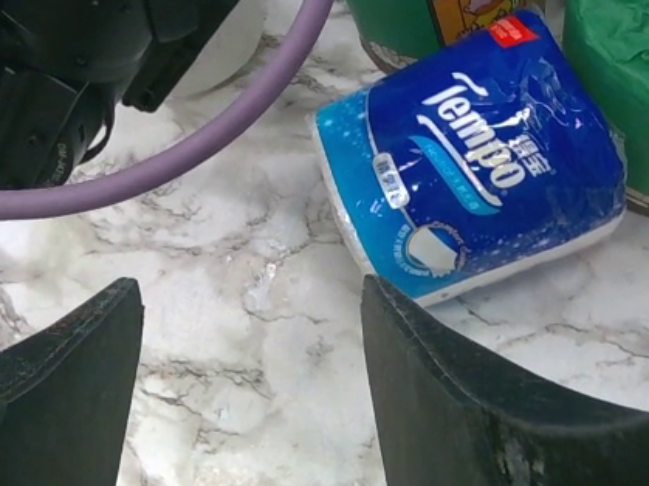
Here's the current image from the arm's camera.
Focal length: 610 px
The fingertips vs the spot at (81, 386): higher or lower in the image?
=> higher
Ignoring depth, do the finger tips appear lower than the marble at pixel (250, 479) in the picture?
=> no
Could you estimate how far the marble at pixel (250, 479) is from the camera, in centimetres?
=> 34.0
